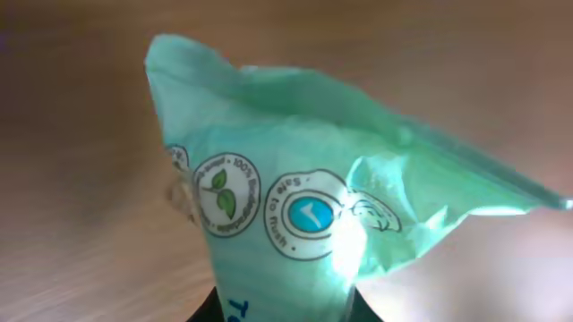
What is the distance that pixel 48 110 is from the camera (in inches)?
4.50

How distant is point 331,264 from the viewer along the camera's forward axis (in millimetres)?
63

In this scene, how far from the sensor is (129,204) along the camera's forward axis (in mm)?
135

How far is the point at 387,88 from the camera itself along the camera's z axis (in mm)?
161

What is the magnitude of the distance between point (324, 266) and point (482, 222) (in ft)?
0.716

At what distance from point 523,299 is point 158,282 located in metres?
0.334

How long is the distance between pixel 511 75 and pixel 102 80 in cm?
23.4

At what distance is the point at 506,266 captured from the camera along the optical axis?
255 mm

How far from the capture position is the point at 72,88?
114 millimetres

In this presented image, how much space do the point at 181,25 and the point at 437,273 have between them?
240mm

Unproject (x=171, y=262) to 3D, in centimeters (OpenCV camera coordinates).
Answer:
(-6.0, 5.2, 15.0)

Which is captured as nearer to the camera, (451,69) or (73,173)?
(73,173)

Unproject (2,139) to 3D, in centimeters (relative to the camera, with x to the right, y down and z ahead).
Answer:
(-11.1, -0.9, 11.2)

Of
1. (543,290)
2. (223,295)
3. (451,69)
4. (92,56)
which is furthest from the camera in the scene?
(543,290)

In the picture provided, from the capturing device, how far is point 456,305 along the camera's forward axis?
248 mm

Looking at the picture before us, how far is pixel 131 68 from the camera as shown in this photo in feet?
0.390

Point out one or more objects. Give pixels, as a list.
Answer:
- crumpled mint-green plastic pouch (313, 197)

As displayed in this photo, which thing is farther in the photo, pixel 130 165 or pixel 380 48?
pixel 380 48
